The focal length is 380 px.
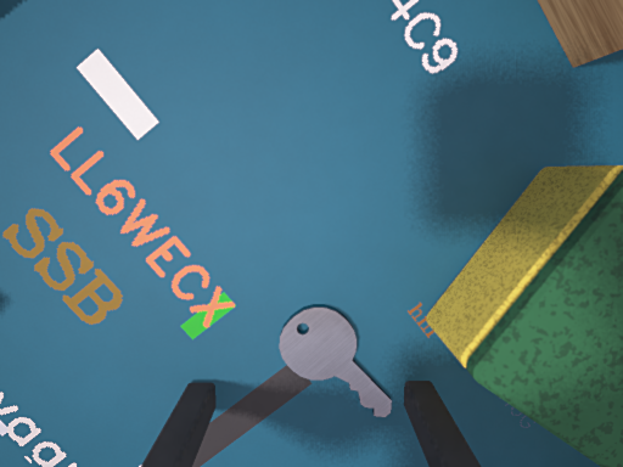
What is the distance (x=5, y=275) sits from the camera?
0.12m

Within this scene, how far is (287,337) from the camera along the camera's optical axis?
0.402 feet

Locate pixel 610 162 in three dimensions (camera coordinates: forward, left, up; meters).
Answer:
(0.120, -0.094, 0.023)

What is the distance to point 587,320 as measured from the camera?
8.8 centimetres

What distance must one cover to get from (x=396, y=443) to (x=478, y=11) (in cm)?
14.3

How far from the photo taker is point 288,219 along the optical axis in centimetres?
12.0

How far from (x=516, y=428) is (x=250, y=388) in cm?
9.5

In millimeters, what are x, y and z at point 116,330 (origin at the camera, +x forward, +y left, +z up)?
(124, 64, -32)

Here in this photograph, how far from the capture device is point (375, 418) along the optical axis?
13.2cm

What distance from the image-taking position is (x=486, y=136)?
0.12 m

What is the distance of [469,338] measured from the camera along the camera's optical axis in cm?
9.9

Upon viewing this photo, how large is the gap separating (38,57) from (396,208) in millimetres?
115

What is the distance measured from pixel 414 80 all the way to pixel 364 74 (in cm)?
1.5

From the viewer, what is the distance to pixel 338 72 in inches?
4.47
